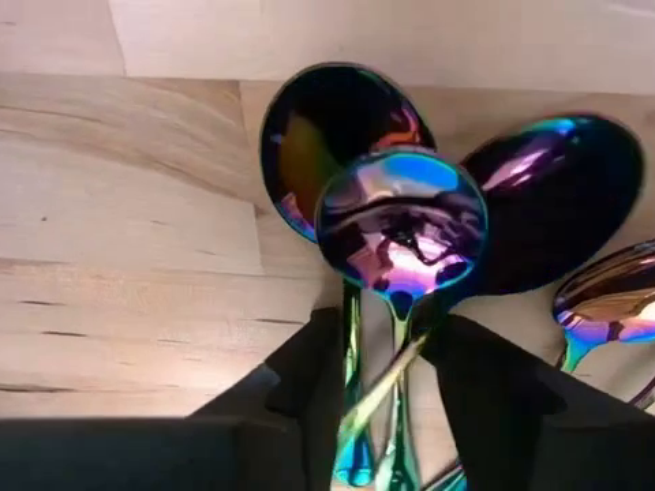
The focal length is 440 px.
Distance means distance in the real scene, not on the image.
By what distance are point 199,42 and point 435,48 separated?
0.038m

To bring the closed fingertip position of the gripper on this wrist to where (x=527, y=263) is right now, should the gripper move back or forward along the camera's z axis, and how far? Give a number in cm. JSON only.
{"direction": "back", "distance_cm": 3.0}

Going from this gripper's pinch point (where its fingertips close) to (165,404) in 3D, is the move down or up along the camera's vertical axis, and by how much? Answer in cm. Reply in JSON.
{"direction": "down", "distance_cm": 2.7}

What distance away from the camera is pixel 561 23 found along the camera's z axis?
0.064 meters

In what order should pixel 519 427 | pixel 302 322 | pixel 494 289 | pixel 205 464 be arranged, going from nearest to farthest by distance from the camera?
pixel 205 464, pixel 519 427, pixel 494 289, pixel 302 322

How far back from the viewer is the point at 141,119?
0.083 meters

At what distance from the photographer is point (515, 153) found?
0.071 meters

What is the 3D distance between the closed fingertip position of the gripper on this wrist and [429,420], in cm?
2.8

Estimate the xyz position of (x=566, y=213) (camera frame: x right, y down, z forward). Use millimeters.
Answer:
(41, -6, 73)

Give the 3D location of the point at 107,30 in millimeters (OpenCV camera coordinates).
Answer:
(-37, -36, 75)

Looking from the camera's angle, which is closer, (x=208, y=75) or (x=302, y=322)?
(x=208, y=75)

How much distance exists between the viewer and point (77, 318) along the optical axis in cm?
11.7

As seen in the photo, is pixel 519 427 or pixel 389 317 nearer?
pixel 519 427

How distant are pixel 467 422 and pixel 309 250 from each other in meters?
0.045

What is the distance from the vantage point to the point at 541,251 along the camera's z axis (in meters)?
0.077

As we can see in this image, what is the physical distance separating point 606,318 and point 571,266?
0.016 meters

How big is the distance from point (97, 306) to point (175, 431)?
0.295ft

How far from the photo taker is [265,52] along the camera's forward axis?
0.073 meters

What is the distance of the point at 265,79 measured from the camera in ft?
0.248

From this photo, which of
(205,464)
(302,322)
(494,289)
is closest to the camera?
(205,464)

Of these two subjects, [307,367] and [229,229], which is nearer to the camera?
[307,367]

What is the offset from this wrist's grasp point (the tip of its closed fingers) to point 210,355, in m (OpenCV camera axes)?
(-0.046, 0.009, 0.008)

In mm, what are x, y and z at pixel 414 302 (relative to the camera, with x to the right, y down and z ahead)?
(16, 10, 79)

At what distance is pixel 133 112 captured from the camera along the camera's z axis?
0.083 m

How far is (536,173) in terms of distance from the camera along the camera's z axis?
0.233ft

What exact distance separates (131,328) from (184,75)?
0.224 ft

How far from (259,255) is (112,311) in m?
0.045
